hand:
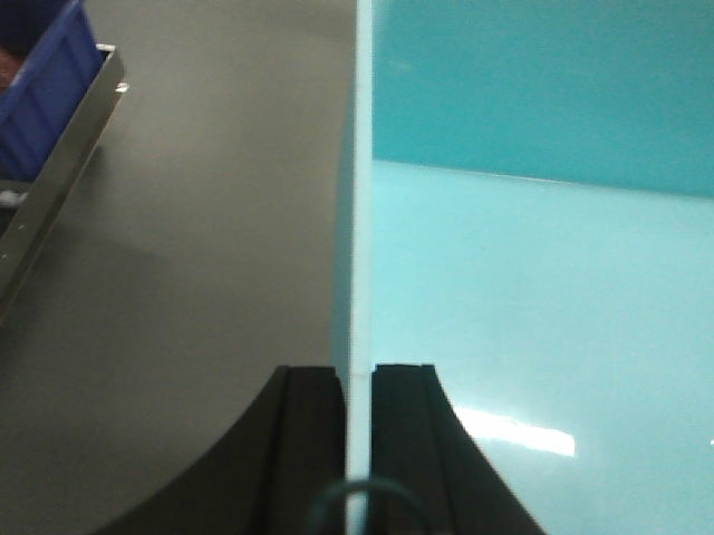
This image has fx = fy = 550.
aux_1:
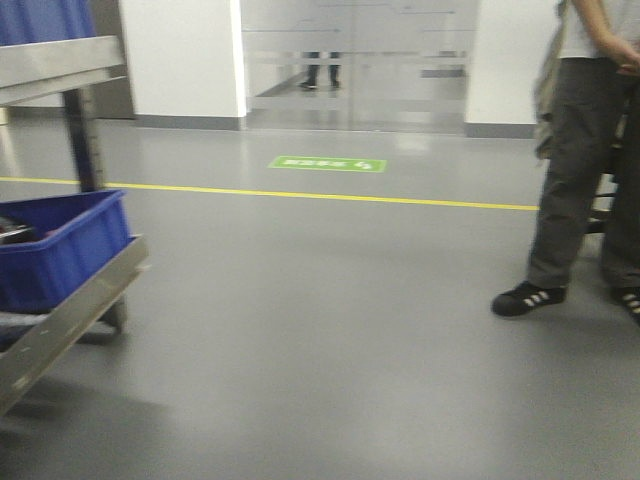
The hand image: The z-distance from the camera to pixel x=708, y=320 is 9.5 inches.
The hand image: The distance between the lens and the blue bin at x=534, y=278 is 10.5 inches.
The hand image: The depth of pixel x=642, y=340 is 9.7 inches.
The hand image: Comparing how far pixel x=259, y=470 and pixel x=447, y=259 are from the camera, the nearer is pixel x=259, y=470.
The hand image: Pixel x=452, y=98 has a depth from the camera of 9.6 inches.
